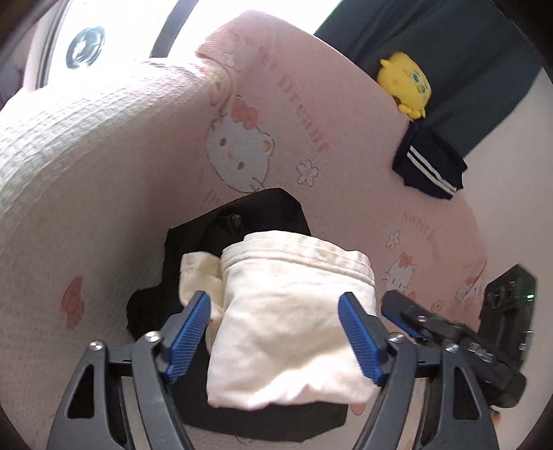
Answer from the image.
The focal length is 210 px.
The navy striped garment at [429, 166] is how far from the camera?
38.5 centimeters.
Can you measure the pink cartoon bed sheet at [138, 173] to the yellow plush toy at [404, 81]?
52.1 centimeters.
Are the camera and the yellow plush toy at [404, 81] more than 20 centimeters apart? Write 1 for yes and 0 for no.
1
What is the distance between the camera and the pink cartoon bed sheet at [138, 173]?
16.8 centimeters.
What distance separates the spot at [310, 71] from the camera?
30.6 centimeters.
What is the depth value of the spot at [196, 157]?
29.5 centimeters.
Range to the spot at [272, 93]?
32.1 centimeters.
